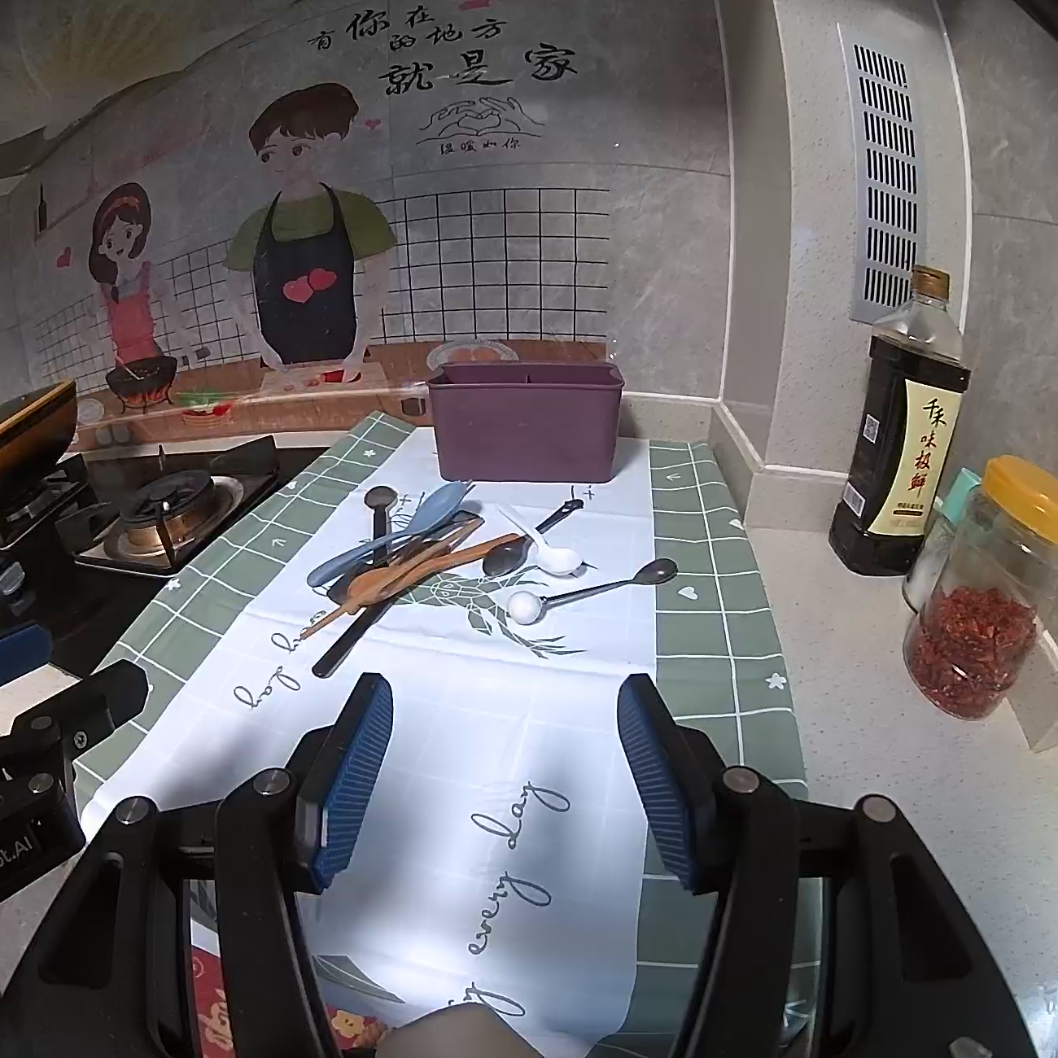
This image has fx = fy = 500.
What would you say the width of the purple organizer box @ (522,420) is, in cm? 18.0 cm
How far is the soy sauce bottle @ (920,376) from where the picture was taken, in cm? 26.2 cm
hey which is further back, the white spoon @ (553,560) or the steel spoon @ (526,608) the white spoon
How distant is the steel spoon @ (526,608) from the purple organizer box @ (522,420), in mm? 216 mm
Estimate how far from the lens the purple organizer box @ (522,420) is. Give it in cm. 47.1 cm
